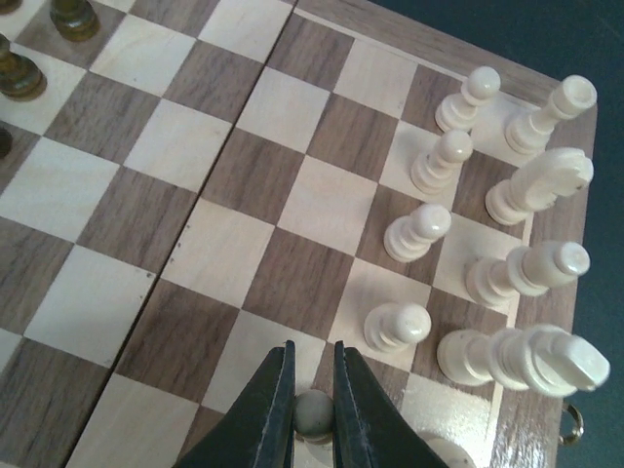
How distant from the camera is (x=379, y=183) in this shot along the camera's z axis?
0.144 meters

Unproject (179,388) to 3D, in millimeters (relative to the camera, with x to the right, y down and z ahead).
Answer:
(-40, 46, 114)

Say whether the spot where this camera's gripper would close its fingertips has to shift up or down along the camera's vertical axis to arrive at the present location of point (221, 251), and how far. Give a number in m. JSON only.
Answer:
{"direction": "up", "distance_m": 0.028}

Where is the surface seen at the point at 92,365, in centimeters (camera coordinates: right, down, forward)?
(-6.6, 3.8, 11.3)

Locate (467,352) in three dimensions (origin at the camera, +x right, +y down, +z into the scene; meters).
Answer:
(0.046, 0.035, 0.115)

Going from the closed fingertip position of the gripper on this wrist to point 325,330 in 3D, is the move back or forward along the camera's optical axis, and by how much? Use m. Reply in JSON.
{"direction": "forward", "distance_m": 0.030}

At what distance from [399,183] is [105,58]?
0.398ft

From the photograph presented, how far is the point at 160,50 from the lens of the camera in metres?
0.148

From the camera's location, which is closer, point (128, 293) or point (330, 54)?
point (128, 293)

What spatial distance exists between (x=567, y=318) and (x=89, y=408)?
163mm

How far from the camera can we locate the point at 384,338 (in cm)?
11.7

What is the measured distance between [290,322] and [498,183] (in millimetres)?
94

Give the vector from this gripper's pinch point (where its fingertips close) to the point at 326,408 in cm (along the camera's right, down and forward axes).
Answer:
(0.2, 0.5, -1.1)

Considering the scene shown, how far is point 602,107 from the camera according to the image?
0.204 meters

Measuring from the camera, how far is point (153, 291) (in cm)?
12.2

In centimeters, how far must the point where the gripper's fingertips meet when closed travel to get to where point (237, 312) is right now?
3.8

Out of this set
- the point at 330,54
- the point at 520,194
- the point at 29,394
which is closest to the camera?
the point at 29,394

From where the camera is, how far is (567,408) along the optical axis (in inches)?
5.31

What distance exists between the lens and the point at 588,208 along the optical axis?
0.183m

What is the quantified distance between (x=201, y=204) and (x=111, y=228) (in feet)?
0.098

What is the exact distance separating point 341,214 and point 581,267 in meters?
0.074

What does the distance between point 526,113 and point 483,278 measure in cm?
7.3

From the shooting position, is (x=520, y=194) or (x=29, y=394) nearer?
(x=29, y=394)

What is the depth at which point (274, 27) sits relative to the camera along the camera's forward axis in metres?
0.159

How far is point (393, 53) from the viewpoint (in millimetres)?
163

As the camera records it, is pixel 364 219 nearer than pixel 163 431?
No

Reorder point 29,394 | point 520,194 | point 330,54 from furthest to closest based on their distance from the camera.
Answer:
point 330,54
point 520,194
point 29,394
